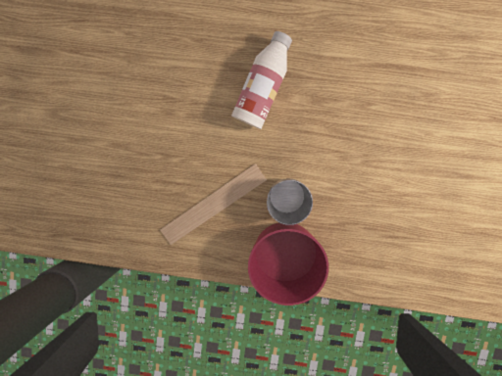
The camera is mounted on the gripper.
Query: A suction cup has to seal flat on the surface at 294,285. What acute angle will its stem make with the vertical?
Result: About 83°.
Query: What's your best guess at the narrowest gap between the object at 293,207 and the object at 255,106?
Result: About 8.8 cm.
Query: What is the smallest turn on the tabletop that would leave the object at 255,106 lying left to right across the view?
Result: About 66°.
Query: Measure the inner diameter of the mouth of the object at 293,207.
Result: About 6.8 cm.
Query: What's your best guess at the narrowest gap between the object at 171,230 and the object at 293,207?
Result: About 1.5 cm.
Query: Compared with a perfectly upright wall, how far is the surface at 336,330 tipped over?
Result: About 90°.
